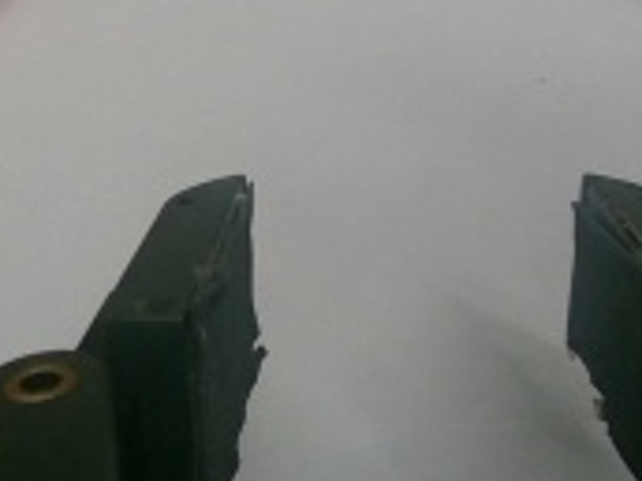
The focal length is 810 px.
[request] what is distance between pixel column 416, row 318 and pixel column 304, row 393
Give it in metres. Return JSON.
[reply] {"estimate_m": 0.022}
[request] Could you check if pixel column 416, row 318 is closer to the camera than 0.17 m? Return JSON.
[reply] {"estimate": true}
[request] Which is the more faraway one, pixel column 278, row 475 or pixel column 69, row 281? Return JSON.
[reply] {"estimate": "pixel column 69, row 281"}
